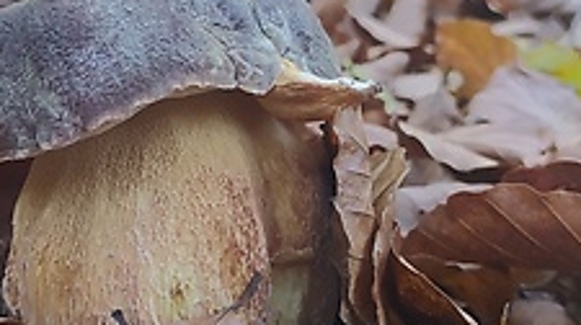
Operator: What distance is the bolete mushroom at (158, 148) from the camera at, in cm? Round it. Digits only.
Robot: 39
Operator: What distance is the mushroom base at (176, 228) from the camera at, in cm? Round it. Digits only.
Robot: 38
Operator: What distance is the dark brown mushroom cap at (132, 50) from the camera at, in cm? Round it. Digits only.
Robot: 36
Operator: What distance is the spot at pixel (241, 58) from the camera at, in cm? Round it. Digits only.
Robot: 37
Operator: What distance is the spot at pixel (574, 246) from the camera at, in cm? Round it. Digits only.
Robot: 39
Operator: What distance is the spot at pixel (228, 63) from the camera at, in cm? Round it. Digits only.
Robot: 37
